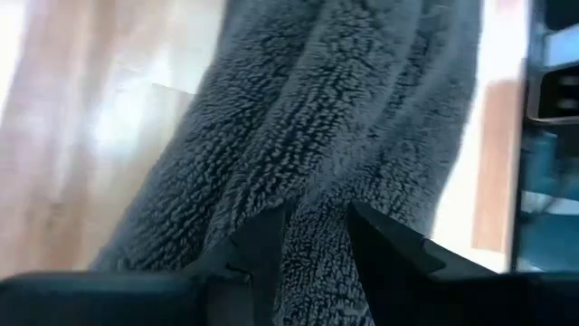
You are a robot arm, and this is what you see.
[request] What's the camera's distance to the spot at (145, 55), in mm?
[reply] I'd estimate 139 millimetres.
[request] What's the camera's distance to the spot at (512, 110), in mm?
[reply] I'd estimate 241 millimetres.
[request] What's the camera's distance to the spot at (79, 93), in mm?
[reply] I'd estimate 128 millimetres.
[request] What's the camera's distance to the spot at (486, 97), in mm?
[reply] I'd estimate 232 millimetres.
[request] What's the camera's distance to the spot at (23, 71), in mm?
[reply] I'd estimate 121 millimetres.
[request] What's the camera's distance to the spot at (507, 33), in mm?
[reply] I'd estimate 241 millimetres.
